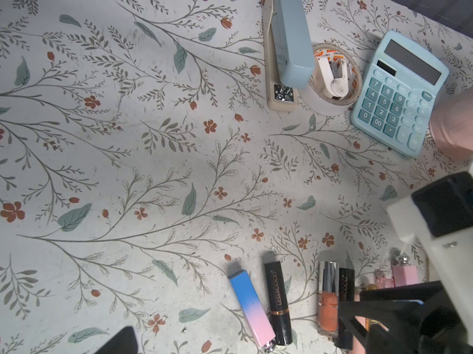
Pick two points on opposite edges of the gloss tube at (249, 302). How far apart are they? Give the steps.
True size ≈ 8.1 cm
Opposite edges: (236, 273), (271, 351)
Size in the image = √((271 - 236)² + (351 - 273)²) = 85 px
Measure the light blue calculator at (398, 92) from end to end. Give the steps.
True size ≈ 15.4 cm
Opposite edges: (381, 142), (417, 43)
Size in the image = √((417 - 381)² + (142 - 43)²) = 105 px
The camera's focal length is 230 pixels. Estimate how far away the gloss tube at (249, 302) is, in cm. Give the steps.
Distance = focal length × true size / size in the image = 230 × 8.1 / 85 = 21.9 cm
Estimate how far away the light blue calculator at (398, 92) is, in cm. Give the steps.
Distance = focal length × true size / size in the image = 230 × 15.4 / 105 = 33.7 cm
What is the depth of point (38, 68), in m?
0.244
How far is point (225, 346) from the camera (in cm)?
23.6
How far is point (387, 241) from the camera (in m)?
0.311
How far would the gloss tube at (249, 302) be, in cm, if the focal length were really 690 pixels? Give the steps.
Distance = focal length × true size / size in the image = 690 × 8.1 / 85 = 65.8 cm
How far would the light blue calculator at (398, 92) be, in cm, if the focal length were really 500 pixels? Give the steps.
Distance = focal length × true size / size in the image = 500 × 15.4 / 105 = 73.3 cm
